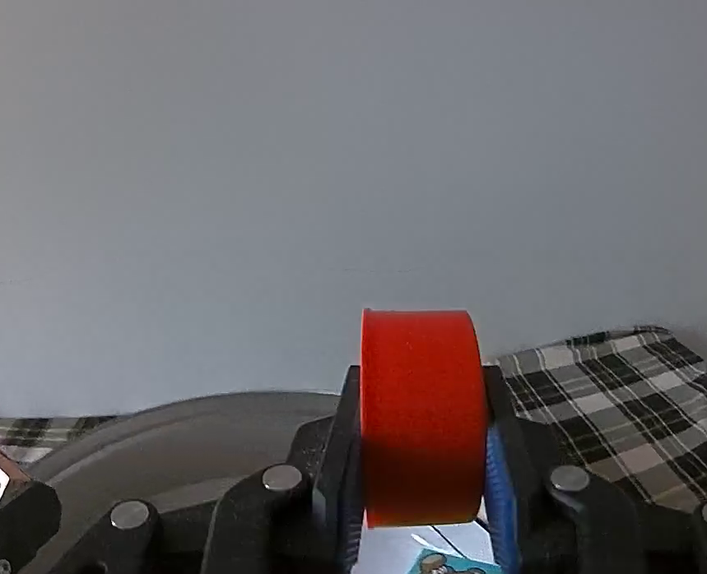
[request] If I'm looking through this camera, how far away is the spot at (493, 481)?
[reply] 0.086 meters.
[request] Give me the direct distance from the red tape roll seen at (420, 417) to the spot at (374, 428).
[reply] 0.009 meters.
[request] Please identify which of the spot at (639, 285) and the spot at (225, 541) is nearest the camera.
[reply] The spot at (225, 541).
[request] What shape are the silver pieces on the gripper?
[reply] They are round.
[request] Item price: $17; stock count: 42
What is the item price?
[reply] The item price is $17.
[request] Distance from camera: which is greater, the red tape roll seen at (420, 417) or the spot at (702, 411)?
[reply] The spot at (702, 411).
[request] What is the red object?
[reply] It looks like a roll of tape.
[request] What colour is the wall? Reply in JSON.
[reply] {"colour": "grey"}
